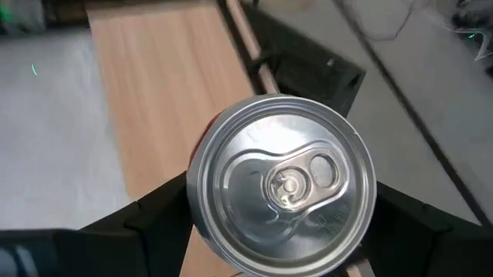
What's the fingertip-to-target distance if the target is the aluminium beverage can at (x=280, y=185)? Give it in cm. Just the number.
3.1

